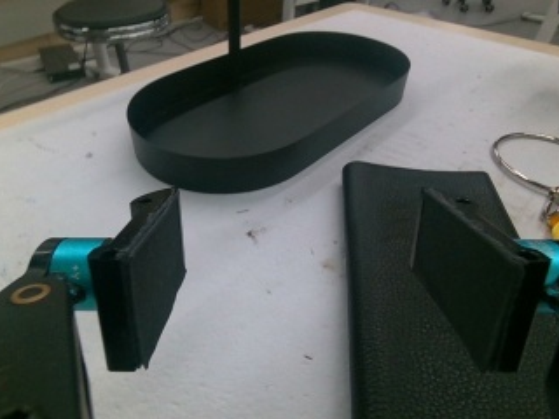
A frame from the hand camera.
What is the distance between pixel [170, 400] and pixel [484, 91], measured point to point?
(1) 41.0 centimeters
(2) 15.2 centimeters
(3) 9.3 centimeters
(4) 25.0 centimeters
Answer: (1)
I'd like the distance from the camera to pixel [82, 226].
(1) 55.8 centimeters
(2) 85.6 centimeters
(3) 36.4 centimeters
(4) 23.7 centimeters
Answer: (4)
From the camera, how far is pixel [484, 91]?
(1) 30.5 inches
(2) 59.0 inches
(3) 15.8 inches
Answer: (3)
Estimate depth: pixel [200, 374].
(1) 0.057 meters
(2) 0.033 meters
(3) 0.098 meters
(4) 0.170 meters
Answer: (4)
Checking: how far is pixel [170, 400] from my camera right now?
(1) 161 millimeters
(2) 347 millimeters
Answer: (1)
